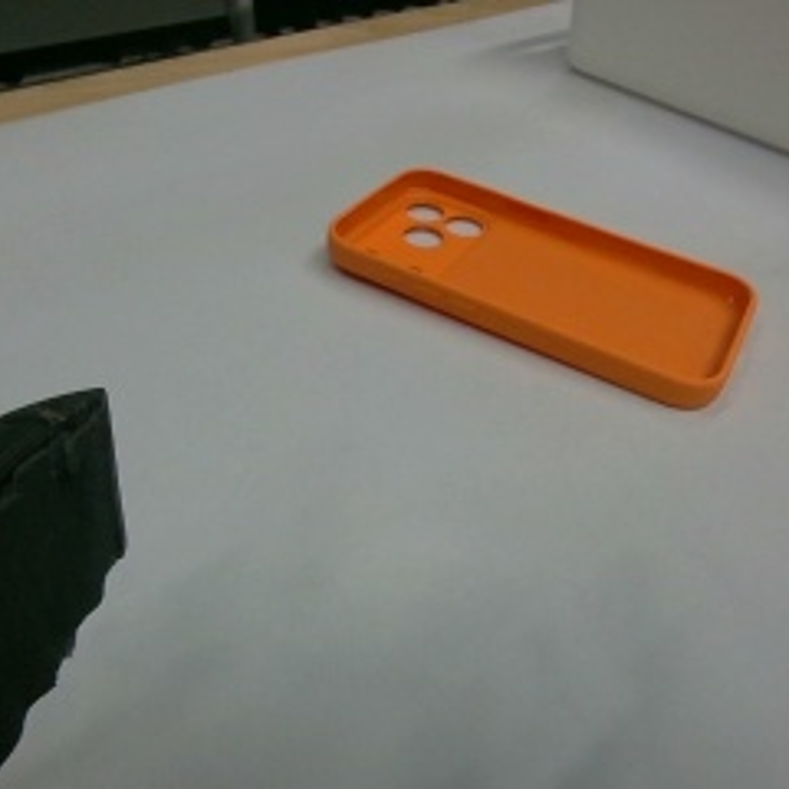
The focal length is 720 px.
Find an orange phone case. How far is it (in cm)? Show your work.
Pixel: (606, 304)
Edge pixels: (356, 207), (733, 352)
Size in the image = sqrt((733 - 356)**2 + (352 - 207)**2) = 404 px
Physical size ~ 15.5 cm
Depth = focal length * physical size / size in the image = 720 * 15.5 / 404 = 27.6 cm
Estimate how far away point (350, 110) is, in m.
0.39
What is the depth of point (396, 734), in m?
0.15
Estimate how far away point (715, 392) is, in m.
0.23
